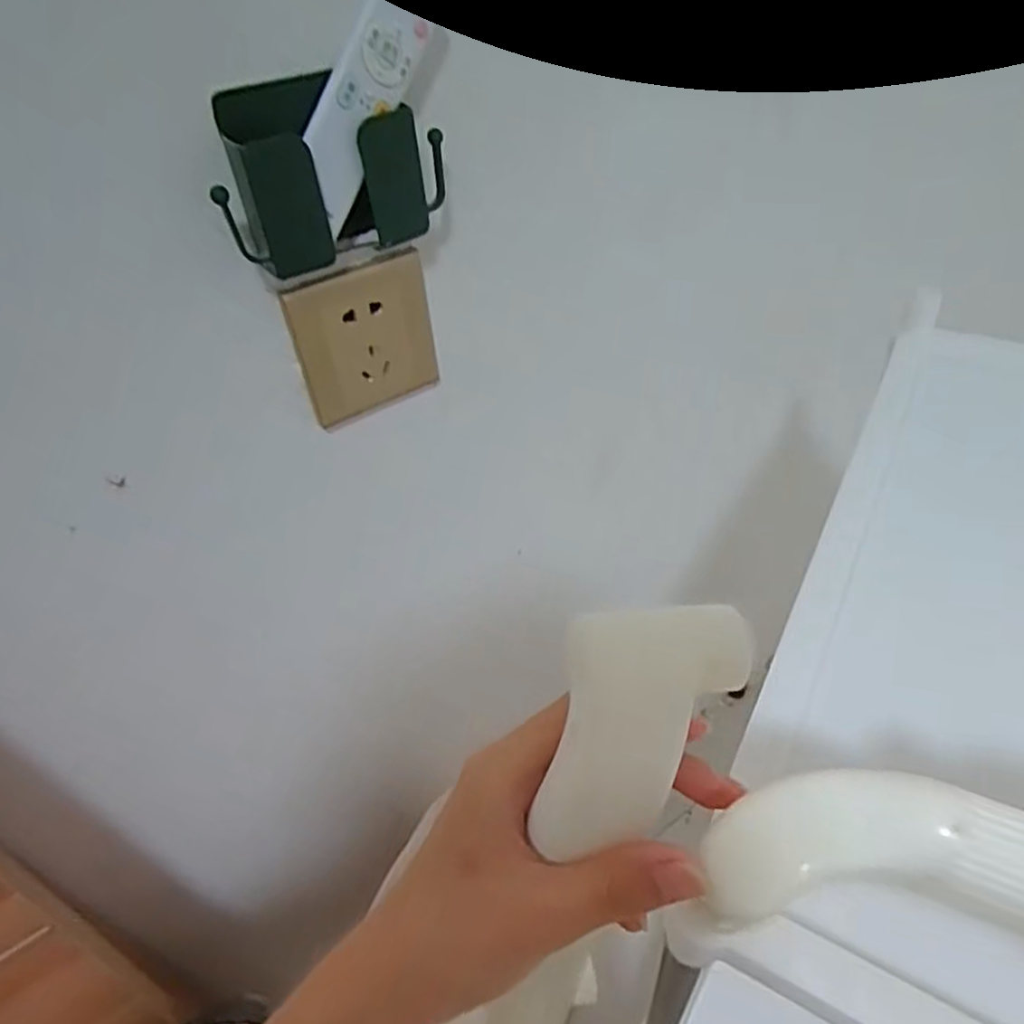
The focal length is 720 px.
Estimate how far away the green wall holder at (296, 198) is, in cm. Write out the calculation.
Edges: (210, 191), (444, 189)
Physical size ~ 11.8 cm
Size in the image = sqrt((444 - 210)**2 + (191 - 189)**2) = 234 px
Distance = focal length * physical size / size in the image = 720 * 11.8 / 234 = 36.3 cm
